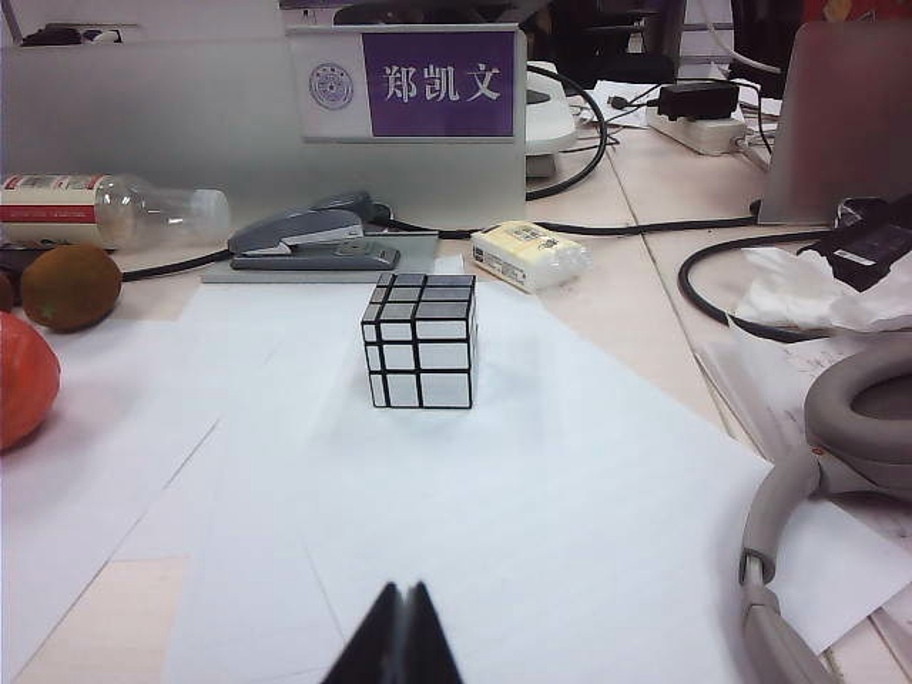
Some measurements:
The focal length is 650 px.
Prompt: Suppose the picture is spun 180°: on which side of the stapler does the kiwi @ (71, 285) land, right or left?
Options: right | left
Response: right

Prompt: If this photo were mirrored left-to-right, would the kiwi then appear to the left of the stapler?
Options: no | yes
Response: no

